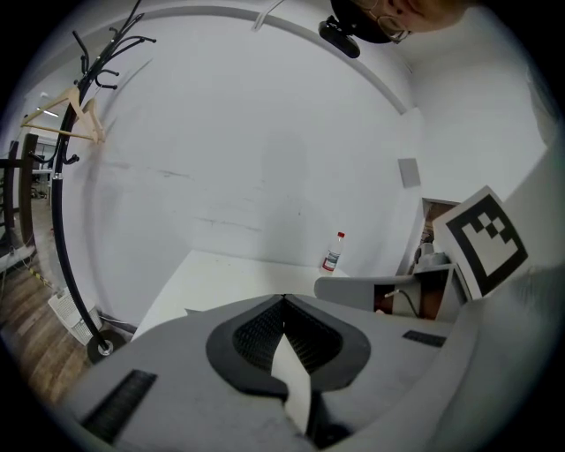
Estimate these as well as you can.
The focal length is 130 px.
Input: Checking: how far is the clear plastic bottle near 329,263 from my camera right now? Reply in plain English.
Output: Roughly 610 mm from the viewpoint.
